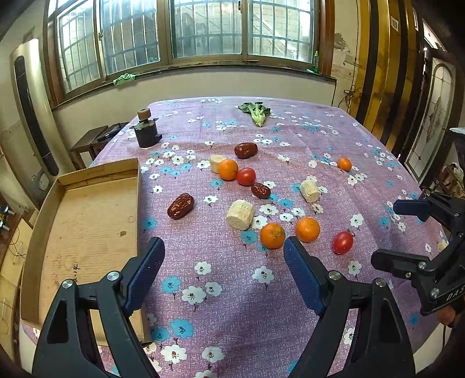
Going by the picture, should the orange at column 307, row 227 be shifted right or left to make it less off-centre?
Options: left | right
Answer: left
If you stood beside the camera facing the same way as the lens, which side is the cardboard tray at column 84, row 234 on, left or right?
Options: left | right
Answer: left
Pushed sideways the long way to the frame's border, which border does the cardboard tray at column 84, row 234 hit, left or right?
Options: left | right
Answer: right
